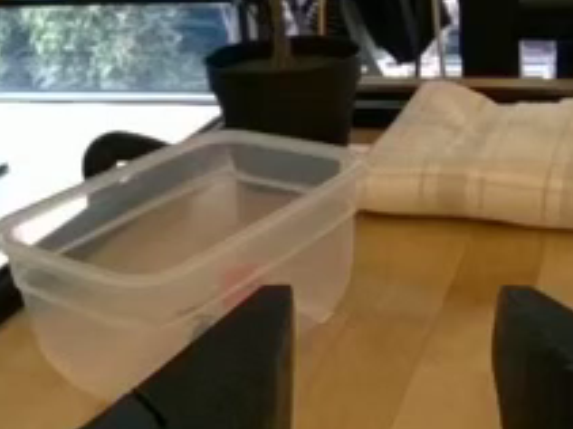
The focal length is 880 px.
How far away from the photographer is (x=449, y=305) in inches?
19.32

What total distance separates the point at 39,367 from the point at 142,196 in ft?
0.343

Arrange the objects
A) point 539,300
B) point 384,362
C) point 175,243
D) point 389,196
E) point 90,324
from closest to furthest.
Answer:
point 539,300, point 90,324, point 384,362, point 175,243, point 389,196

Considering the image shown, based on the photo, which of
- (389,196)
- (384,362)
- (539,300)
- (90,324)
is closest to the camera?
(539,300)

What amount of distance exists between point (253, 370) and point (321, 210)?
1.109ft

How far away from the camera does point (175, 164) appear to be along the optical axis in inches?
19.73

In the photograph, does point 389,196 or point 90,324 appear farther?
point 389,196

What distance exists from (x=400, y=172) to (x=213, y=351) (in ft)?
1.686

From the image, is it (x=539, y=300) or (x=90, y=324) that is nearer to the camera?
(x=539, y=300)

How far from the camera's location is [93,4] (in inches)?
85.09

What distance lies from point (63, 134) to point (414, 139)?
3145mm

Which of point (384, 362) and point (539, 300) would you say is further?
point (384, 362)

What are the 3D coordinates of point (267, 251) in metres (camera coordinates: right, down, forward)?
(-0.008, 0.016, 0.397)

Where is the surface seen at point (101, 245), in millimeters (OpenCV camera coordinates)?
(-98, 16, 473)

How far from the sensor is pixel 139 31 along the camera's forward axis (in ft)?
11.436

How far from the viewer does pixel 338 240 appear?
450 mm

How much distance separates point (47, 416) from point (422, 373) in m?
0.180

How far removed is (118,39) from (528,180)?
3.167 meters

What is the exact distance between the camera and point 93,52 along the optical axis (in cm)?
358.9

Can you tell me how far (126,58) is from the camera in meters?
3.555

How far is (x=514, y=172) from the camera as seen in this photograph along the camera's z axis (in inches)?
22.13

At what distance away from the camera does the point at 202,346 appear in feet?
0.287

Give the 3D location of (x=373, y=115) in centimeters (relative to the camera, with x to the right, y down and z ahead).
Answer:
(7.8, -8.9, 78.2)
